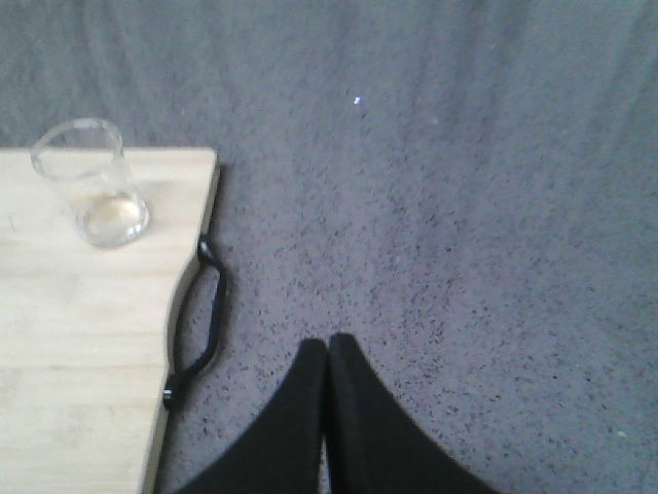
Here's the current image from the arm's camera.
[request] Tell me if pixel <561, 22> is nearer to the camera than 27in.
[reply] Yes
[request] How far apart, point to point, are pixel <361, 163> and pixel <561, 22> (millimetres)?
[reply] Around 319mm
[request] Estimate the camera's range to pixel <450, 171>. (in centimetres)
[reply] Around 39.0cm
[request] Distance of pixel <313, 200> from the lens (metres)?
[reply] Around 0.370m
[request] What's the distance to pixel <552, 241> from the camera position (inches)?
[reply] Around 13.5in
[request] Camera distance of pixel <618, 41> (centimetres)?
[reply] Around 52.0cm
